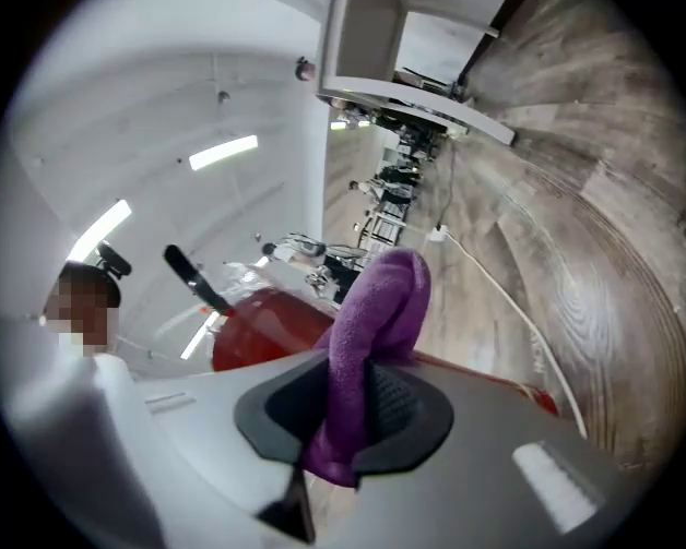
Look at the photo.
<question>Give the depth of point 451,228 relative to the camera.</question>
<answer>Roughly 71.2 centimeters.</answer>
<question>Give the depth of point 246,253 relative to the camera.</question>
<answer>Roughly 407.0 centimeters.</answer>
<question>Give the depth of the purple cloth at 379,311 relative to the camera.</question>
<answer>Roughly 9.0 centimeters.</answer>
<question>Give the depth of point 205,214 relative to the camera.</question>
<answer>Roughly 245.8 centimeters.</answer>
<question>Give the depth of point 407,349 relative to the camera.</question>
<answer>Roughly 9.4 centimeters.</answer>
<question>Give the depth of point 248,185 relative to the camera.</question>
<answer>Roughly 303.8 centimeters.</answer>
